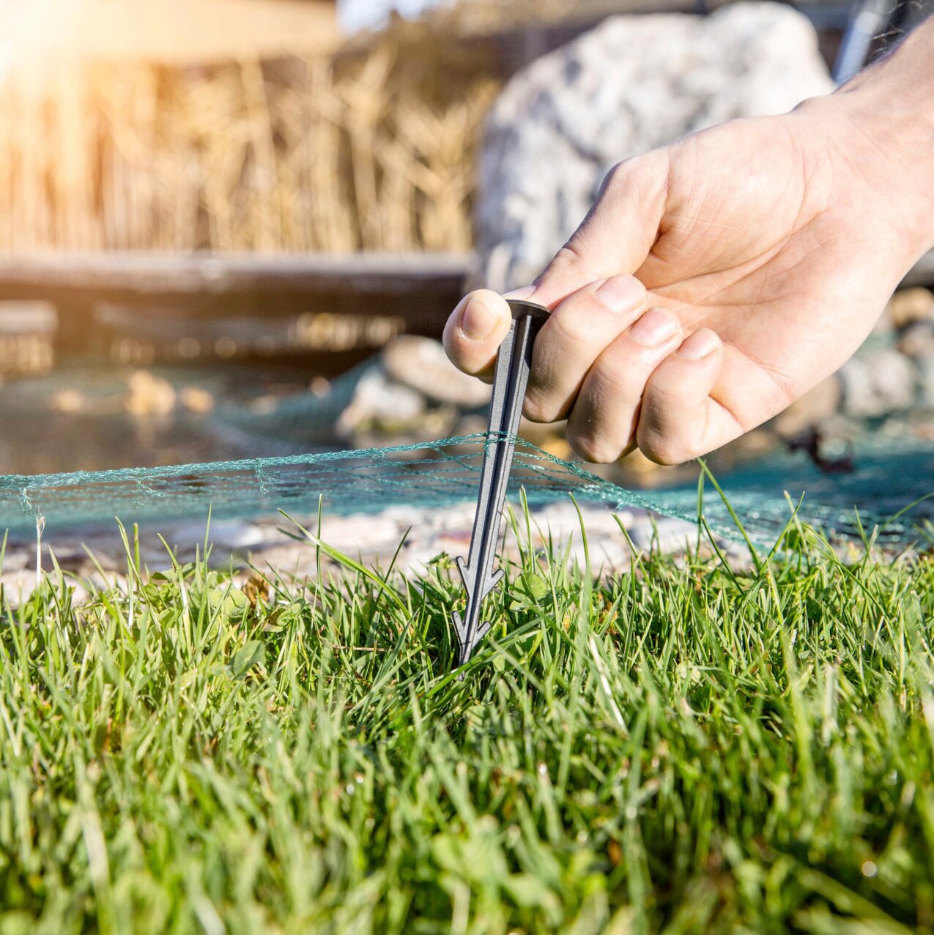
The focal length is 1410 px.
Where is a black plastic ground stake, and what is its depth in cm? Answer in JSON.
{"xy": [496, 470], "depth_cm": 51.5}
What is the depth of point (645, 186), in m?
0.583
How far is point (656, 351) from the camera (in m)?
0.555
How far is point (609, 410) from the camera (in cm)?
56.6
